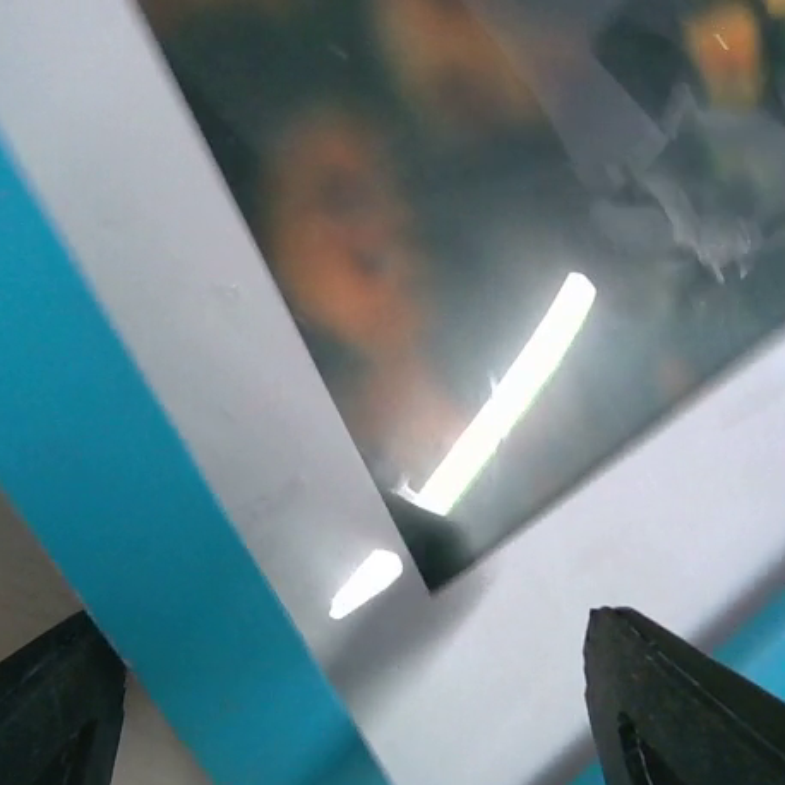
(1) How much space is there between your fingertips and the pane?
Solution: about 77 mm
